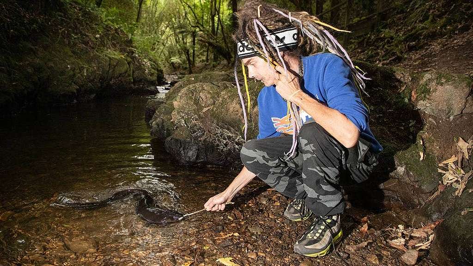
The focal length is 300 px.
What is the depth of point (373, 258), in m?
2.06
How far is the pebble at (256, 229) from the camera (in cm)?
243.6
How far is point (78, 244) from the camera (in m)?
2.22
